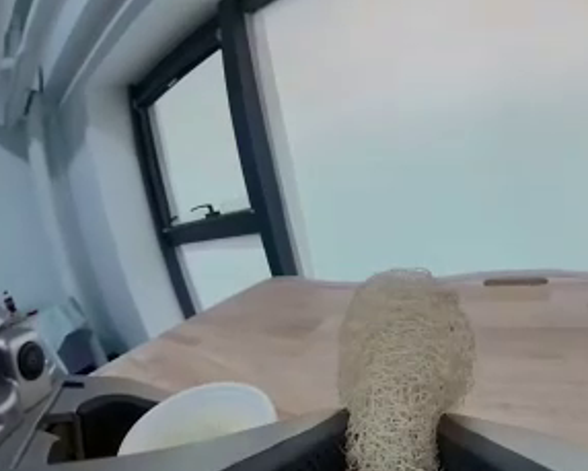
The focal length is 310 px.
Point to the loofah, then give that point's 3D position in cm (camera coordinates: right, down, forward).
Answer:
[403,375], at (3.3, 4.5, 8.9)

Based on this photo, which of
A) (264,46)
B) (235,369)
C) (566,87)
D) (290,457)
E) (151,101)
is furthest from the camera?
(151,101)

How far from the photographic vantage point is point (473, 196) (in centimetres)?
79.0

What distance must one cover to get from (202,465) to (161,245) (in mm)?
1906

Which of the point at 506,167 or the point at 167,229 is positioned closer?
the point at 506,167

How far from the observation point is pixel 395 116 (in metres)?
0.89

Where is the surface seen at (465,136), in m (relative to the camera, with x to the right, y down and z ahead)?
(0.469, -0.292, 0.764)

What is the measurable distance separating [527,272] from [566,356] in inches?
11.23

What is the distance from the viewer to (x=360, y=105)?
0.96 metres

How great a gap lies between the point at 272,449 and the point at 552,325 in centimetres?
41.0

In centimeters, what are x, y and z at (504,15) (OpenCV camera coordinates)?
(51.3, -61.7, 60.4)

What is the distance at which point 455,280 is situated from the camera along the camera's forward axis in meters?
0.55

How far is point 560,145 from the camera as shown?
59.5cm

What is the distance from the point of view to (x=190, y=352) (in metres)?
0.57

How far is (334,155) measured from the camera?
3.517 ft

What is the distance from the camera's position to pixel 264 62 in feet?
3.84

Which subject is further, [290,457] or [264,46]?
[264,46]

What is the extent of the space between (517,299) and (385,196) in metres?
0.63
